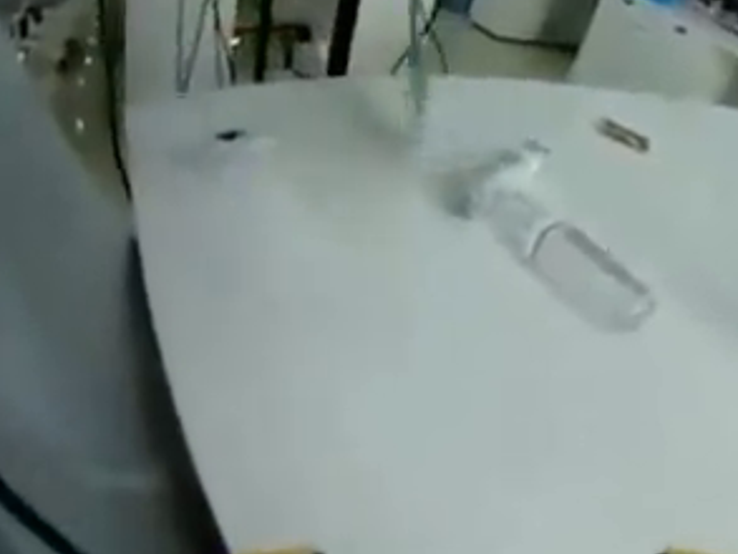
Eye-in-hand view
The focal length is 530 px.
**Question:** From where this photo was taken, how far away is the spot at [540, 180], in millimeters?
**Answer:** 426 mm

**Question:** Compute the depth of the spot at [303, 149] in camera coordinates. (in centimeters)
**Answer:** 40.4 cm

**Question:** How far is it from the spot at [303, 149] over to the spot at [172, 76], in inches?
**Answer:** 62.5 in

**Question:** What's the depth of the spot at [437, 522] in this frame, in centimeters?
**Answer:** 19.8 cm

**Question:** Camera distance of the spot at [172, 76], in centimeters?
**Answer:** 170.6 cm

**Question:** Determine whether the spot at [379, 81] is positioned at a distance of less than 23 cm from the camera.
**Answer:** no

